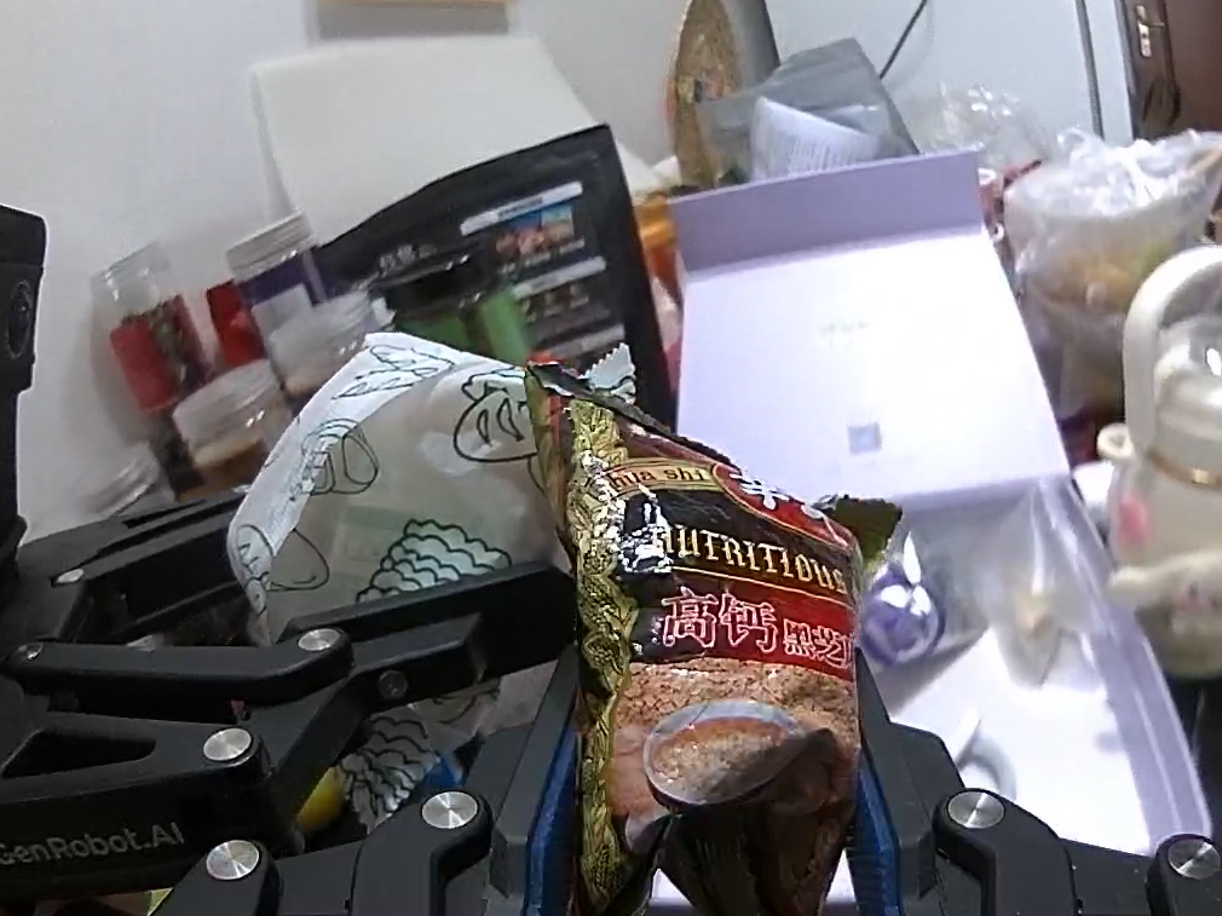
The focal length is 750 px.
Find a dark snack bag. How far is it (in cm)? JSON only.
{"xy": [718, 591], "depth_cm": 9.3}
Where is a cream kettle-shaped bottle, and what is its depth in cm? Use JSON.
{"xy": [1215, 454], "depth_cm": 24.2}
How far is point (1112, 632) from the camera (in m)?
0.305
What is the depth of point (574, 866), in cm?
8.3
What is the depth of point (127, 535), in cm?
14.0
